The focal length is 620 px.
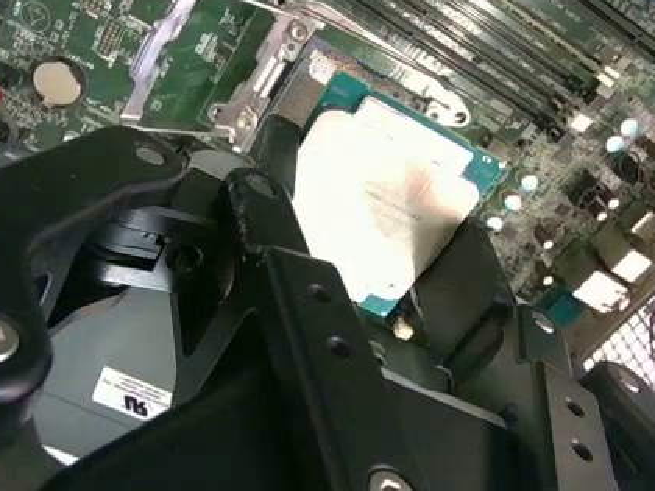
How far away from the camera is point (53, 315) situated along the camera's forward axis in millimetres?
95

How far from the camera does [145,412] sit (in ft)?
0.713

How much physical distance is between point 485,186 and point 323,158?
38 mm

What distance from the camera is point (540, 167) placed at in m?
0.295

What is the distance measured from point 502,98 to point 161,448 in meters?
0.248

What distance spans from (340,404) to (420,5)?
222mm

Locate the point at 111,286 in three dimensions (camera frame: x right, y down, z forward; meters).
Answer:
(-0.036, 0.007, 0.102)

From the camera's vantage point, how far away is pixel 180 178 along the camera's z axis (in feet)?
0.345

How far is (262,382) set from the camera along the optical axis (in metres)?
0.078

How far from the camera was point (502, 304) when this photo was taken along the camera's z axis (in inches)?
4.97

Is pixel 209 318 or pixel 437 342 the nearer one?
pixel 209 318

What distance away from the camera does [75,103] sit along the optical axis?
277 millimetres

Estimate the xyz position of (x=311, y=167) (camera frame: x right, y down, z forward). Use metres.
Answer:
(-0.004, -0.017, 0.137)

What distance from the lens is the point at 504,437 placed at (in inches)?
3.60

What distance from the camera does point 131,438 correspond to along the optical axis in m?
0.065

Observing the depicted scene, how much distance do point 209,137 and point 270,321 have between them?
0.218 m

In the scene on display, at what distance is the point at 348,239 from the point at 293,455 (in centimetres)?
8.3

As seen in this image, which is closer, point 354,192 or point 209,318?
point 209,318

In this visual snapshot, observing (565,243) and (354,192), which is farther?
(565,243)

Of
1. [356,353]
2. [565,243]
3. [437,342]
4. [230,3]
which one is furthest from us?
[565,243]

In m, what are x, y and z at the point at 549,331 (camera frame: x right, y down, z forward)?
(0.043, 0.017, 0.121)

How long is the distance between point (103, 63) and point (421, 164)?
186 millimetres

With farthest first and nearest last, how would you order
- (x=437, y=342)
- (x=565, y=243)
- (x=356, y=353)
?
(x=565, y=243) > (x=437, y=342) > (x=356, y=353)
